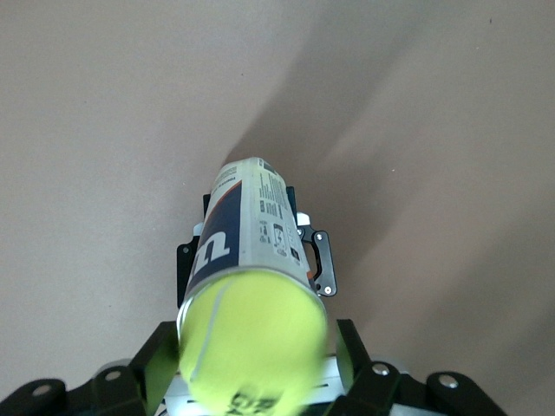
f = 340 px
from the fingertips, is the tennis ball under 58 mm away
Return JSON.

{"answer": true}

